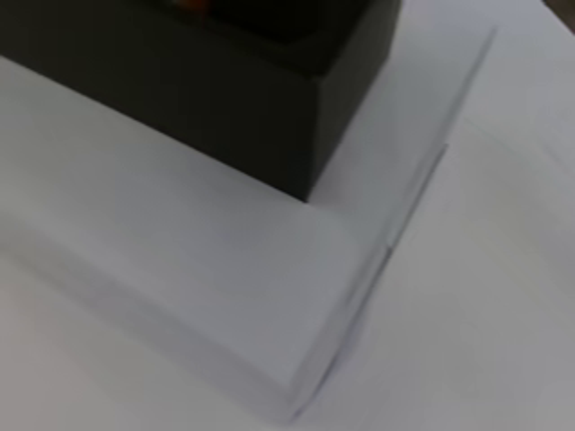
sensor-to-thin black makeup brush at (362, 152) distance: Not in this picture
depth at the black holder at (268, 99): 0.18 m
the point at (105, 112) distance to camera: 0.24 m
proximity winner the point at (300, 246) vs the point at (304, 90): The point at (304, 90)
